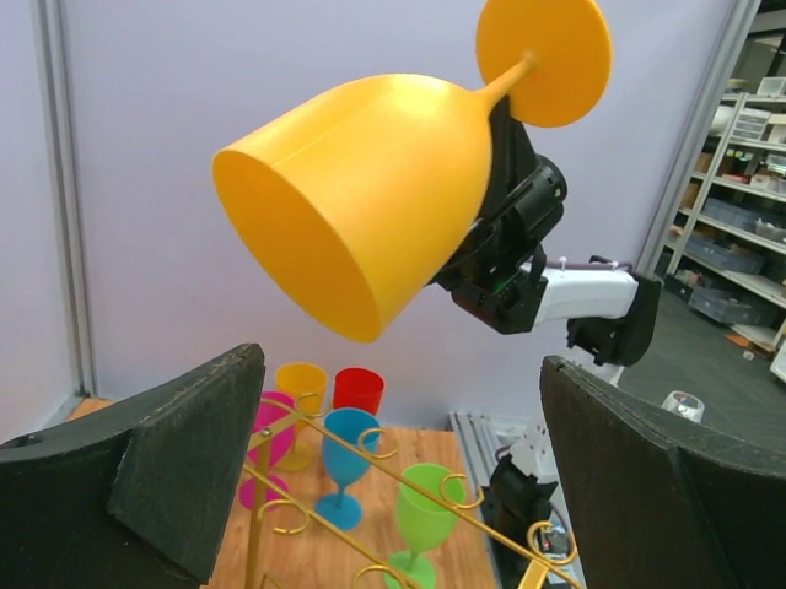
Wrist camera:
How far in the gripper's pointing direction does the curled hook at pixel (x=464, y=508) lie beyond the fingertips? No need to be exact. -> 3cm
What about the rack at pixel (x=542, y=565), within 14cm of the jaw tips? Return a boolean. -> False
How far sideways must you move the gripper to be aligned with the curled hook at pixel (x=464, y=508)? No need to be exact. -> Right 5cm
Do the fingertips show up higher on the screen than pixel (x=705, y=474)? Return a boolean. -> True
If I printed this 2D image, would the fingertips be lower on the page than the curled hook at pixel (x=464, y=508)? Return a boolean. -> False
